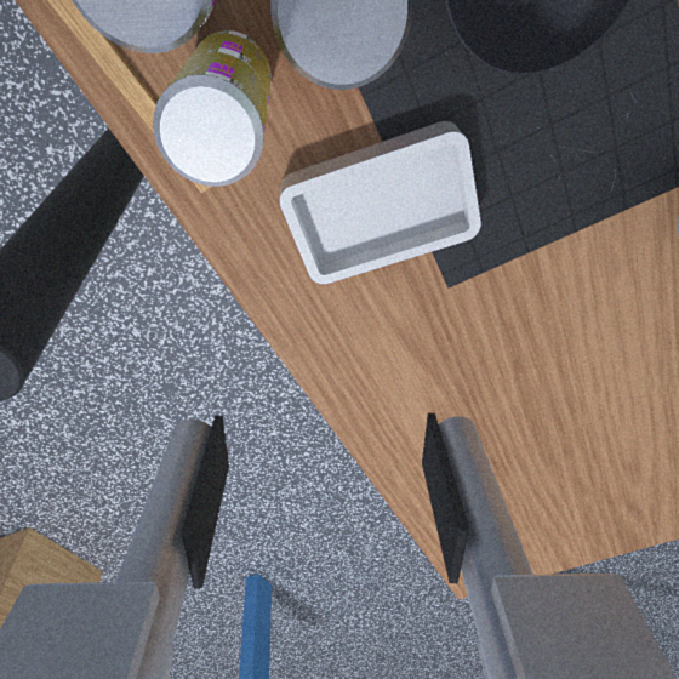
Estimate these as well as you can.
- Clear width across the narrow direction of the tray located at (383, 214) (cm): 7
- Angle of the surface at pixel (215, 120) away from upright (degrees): 90
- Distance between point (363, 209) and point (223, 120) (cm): 18
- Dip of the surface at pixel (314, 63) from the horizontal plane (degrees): 0
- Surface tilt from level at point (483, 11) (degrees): 44
